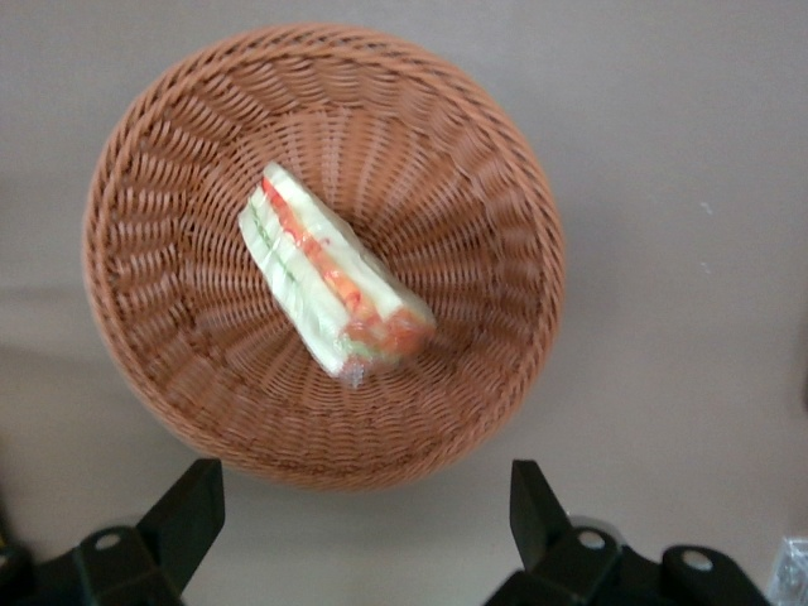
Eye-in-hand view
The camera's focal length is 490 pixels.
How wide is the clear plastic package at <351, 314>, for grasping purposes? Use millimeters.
My estimate is 52 mm.
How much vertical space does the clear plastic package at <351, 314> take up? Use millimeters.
Its top is 136 mm up.
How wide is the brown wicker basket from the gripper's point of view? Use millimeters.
It's about 285 mm across.
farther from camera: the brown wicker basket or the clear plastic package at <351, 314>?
The brown wicker basket is more distant.
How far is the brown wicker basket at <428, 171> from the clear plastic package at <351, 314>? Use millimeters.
That's roughly 134 mm.
